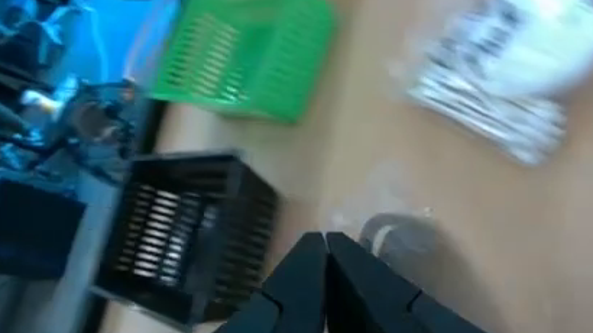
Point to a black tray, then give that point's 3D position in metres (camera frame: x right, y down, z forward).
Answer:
(190, 232), at (-0.086, 0.053, 0.376)

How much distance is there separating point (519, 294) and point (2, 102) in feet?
12.386

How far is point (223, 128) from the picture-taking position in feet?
1.358

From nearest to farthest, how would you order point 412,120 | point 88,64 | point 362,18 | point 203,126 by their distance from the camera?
point 412,120
point 362,18
point 203,126
point 88,64

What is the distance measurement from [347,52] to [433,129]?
0.337ft

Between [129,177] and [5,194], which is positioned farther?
[5,194]

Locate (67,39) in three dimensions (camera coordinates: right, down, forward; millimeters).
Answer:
(-1851, -1022, 3699)

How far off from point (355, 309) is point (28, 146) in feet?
11.510

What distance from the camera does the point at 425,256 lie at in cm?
24.0

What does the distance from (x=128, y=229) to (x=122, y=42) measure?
3.250m

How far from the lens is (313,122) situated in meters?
0.335

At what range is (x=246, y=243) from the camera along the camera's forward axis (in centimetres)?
29.2

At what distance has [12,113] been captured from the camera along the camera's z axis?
3138 millimetres

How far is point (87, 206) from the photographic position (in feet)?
9.068

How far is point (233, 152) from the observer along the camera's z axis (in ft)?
0.962

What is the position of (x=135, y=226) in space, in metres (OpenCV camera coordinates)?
(-0.133, 0.049, 0.380)

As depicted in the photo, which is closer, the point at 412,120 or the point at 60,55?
the point at 412,120

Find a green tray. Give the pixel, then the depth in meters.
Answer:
(243, 44), 0.435 meters

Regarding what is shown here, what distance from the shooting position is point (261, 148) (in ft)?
1.198
